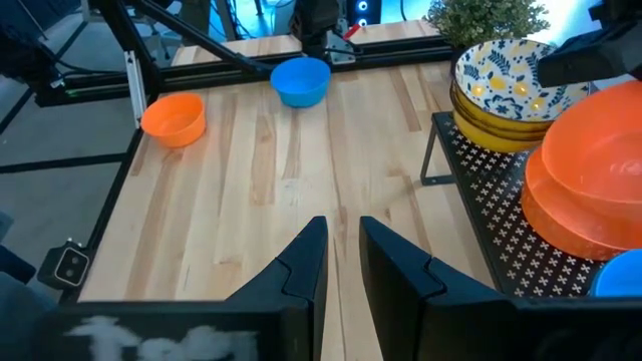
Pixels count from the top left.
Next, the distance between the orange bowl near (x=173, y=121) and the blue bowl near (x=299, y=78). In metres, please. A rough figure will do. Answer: Somewhere around 0.27 m.
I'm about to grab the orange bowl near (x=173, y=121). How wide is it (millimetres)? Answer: About 119 mm across.
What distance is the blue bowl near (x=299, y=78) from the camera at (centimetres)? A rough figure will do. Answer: Somewhere near 68 cm.
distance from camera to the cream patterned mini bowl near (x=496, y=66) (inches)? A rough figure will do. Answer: Around 14 in.
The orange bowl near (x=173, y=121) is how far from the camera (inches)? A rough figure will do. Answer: Looks like 25 in.
